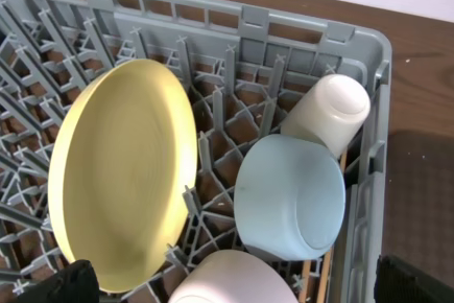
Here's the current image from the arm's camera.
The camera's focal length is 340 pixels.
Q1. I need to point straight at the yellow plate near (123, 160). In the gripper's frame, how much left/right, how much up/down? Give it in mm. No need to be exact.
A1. left by 90 millimeters, down by 55 millimeters

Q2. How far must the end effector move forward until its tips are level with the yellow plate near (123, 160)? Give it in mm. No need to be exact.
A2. about 182 millimeters

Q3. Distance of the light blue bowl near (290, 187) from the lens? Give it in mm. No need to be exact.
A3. about 262 millimeters

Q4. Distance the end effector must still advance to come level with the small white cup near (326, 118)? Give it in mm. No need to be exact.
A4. about 233 millimeters

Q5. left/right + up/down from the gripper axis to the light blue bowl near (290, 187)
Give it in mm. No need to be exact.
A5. right by 46 millimeters, down by 65 millimeters

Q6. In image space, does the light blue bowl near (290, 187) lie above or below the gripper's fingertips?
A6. above

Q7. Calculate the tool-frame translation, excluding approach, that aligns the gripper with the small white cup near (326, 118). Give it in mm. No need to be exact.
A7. right by 89 millimeters, down by 37 millimeters

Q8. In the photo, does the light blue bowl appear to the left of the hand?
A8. no

